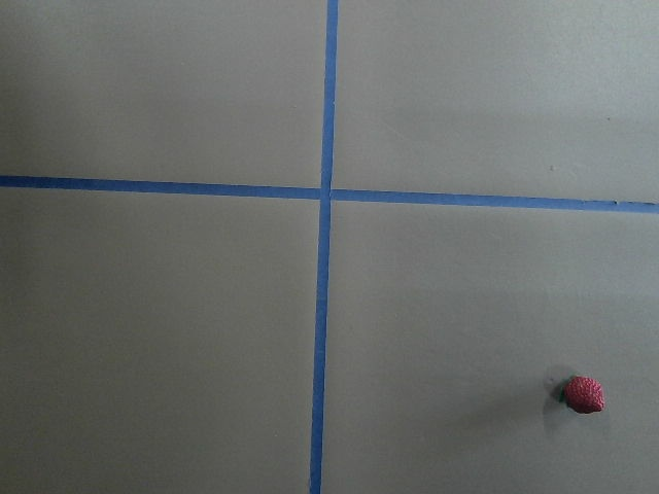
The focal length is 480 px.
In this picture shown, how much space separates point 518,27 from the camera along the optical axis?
0.44m

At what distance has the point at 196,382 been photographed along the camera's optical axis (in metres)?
0.42

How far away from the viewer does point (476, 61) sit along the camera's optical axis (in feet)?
1.45

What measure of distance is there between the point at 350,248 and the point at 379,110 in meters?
0.13

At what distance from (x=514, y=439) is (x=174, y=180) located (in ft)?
1.24

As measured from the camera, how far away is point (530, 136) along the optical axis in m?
0.44

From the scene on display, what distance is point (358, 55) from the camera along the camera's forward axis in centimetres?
43.8

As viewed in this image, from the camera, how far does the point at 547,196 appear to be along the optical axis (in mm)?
437

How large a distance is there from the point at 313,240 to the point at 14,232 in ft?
0.86

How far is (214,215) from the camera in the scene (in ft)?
1.40

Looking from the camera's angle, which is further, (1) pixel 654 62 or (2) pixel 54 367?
(1) pixel 654 62

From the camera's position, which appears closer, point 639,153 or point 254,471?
point 254,471

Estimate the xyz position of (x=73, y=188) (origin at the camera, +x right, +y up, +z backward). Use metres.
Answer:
(-0.227, 0.054, -0.425)

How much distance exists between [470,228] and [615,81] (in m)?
0.20

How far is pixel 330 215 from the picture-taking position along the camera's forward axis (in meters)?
0.43

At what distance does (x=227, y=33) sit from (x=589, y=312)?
1.359 ft

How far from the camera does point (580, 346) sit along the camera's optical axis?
429 millimetres

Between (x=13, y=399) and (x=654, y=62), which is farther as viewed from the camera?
(x=654, y=62)

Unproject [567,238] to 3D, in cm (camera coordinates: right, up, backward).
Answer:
(21.6, 1.0, -43.5)

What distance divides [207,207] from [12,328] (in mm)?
199

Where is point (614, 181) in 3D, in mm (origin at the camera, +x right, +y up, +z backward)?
(261, 63, -439)
